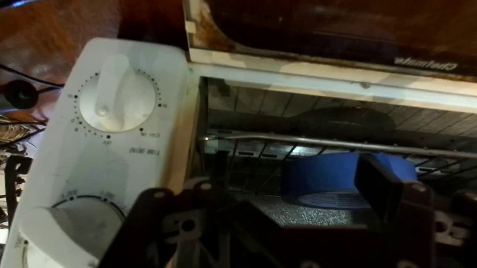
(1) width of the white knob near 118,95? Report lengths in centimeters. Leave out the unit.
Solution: 3.9
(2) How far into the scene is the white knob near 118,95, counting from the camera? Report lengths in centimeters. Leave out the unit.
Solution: 13.8
